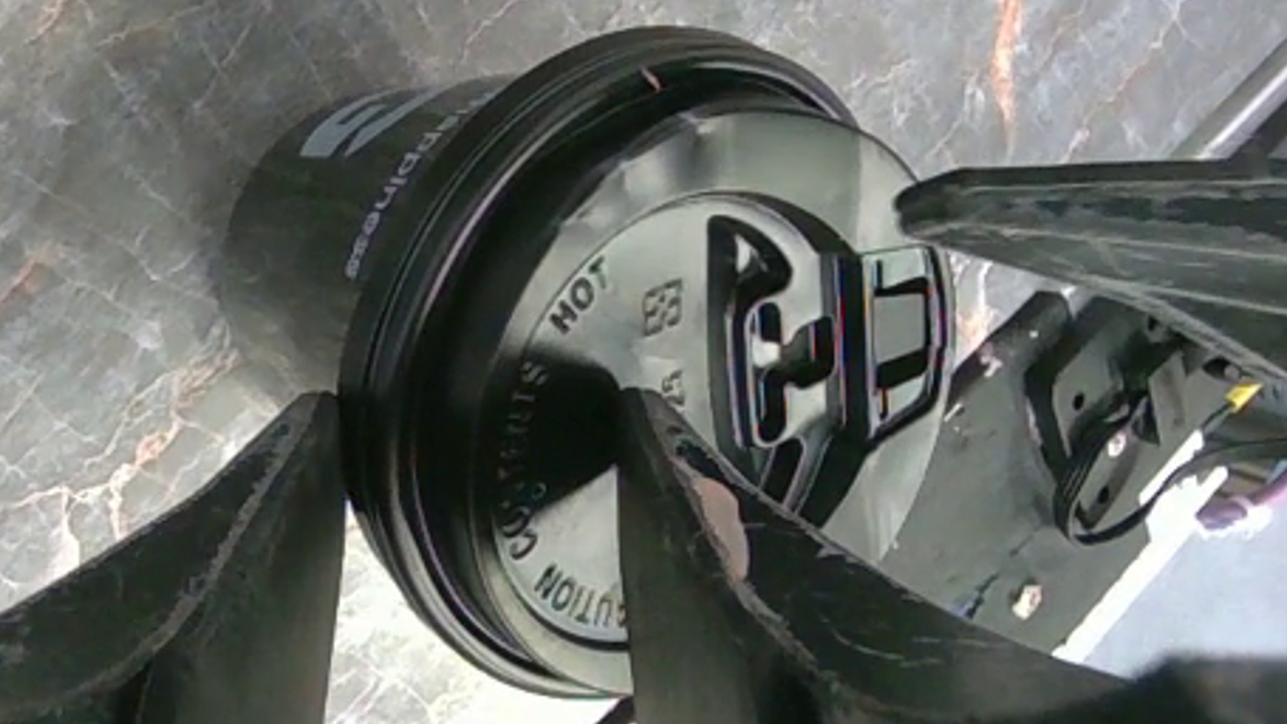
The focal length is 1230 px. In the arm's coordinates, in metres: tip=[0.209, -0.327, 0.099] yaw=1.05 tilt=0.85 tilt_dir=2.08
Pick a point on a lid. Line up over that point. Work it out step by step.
Lid: at (688, 352)
Going straight down, the gripper lands at: (475, 421)
Offset right in the picture: about 0.026 m
Offset up in the picture: about 0.007 m
Picture right, in the arm's axes = (cos(yaw), sin(yaw)) = (cos(1.05), sin(1.05)) = (0.498, 0.867)
Picture up, in the arm's axes = (-sin(yaw), cos(yaw)) = (-0.867, 0.498)
Move = offset right * picture right + offset up * picture up = 0.026 * (0.498, 0.867) + 0.007 * (-0.867, 0.498) = (0.007, 0.026) m
Target = tip + move = (0.209, -0.327) + (0.007, 0.026) = (0.216, -0.301) m
Distance to move = sqrt(0.007^2 + 0.026^2) = 0.027 m
Lined up before the move (within 0.02 m)? 0.027 >= 0.02, so no
